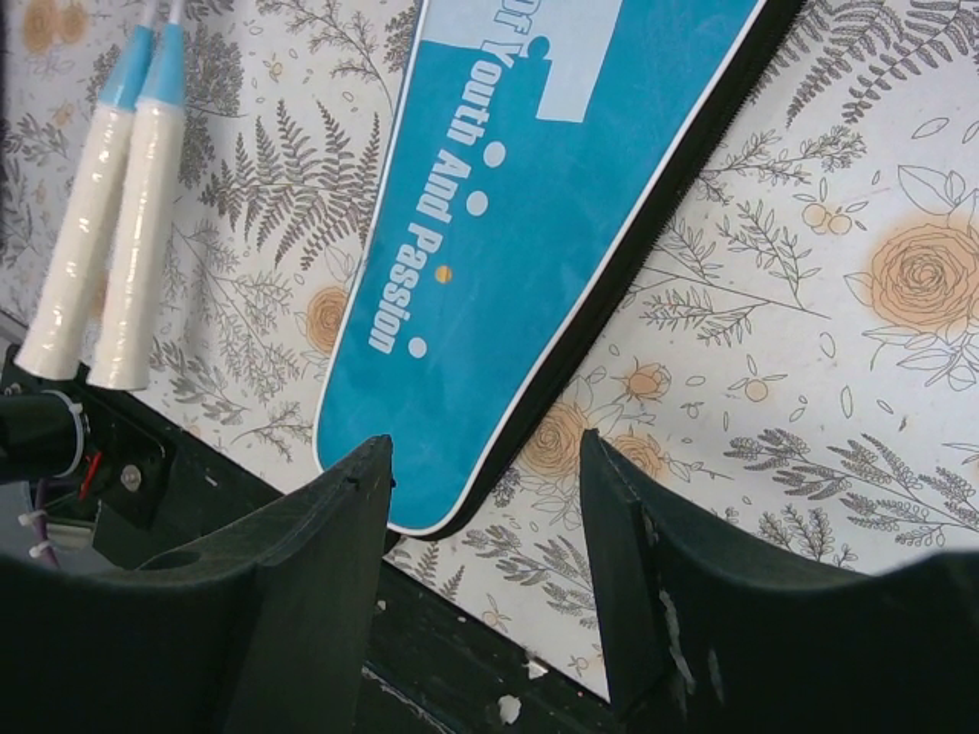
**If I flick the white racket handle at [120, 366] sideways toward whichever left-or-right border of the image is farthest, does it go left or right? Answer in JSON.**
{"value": "right"}

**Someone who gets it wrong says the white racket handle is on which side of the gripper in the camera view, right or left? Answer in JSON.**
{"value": "right"}

